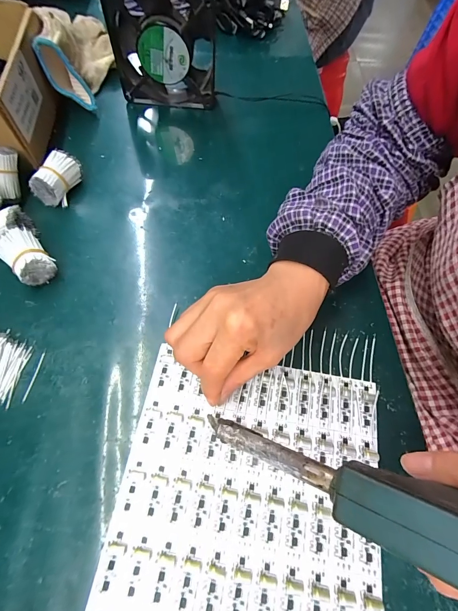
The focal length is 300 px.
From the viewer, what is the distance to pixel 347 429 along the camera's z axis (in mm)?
257

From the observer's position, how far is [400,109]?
0.263 meters

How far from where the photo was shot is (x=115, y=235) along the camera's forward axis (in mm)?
323

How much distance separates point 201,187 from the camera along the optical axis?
360 mm

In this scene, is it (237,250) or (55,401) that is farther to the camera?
(237,250)

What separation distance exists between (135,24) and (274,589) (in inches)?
21.40

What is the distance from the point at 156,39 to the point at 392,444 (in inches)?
18.80

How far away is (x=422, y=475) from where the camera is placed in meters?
0.182

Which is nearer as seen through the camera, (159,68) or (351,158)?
(351,158)

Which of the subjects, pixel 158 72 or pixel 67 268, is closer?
pixel 67 268

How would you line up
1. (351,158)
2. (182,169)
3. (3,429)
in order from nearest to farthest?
(3,429) → (351,158) → (182,169)

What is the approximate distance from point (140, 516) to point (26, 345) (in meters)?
0.174

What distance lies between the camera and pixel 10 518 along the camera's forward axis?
0.716ft

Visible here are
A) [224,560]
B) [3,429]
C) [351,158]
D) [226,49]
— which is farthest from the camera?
[226,49]

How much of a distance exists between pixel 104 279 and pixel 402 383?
302mm

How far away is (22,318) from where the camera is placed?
28.1cm

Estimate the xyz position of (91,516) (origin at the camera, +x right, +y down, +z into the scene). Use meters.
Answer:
(-0.101, 0.155, 0.222)

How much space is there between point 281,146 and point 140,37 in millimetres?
199

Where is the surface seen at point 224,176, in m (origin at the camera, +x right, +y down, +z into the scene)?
(-0.006, -0.157, 0.369)

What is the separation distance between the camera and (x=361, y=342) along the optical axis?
290 mm

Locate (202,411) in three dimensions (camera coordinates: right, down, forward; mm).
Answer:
(-23, 90, 257)

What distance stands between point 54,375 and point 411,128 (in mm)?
377

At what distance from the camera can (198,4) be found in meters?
0.310
